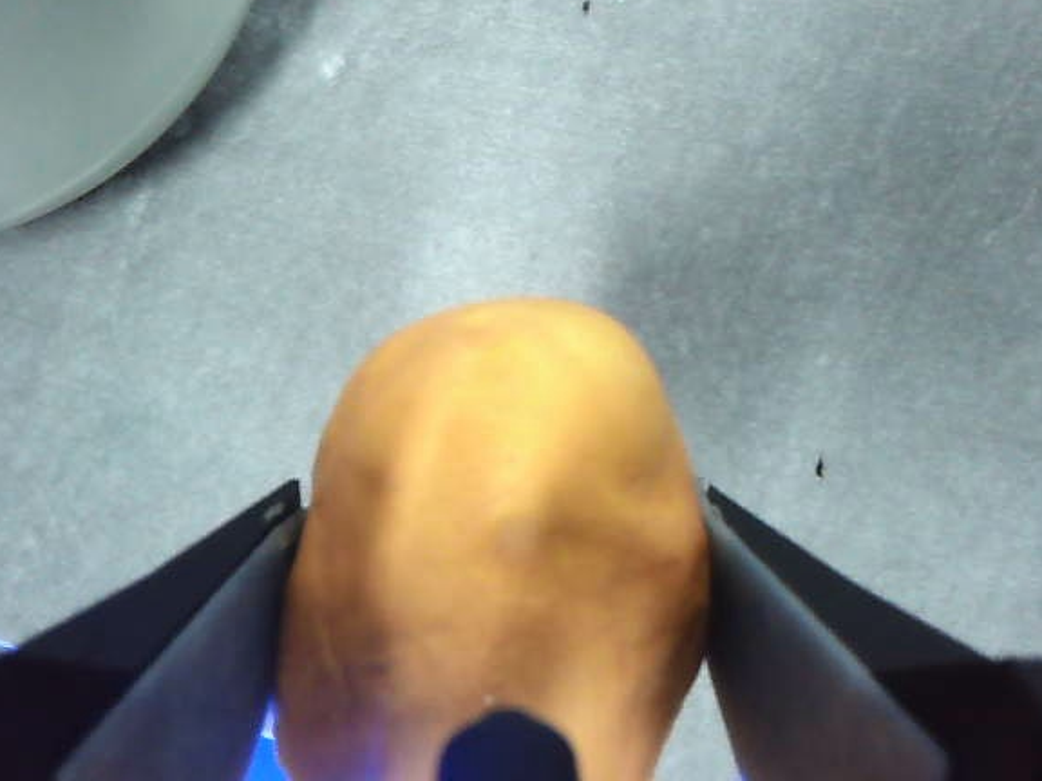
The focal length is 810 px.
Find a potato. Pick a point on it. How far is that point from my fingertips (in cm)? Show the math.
Where the fingertips would meet: at (494, 501), depth ≈ 13.4 cm
Potato: at (500, 546), depth ≈ 9.0 cm
Ahead = object depth - fingertip depth = 9.0 - 13.4 = -4.4 cm
Right of the fingertips ≈ 0.1 cm
Down from the fingertips ≈ -0.3 cm
Distance = √(ahead² + right² + down²) = √((-4.4)² + 0.1² + (-0.3)²) = 4.4 cm
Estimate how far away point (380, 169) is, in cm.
27.3
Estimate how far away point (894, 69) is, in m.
0.260
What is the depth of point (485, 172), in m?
0.270
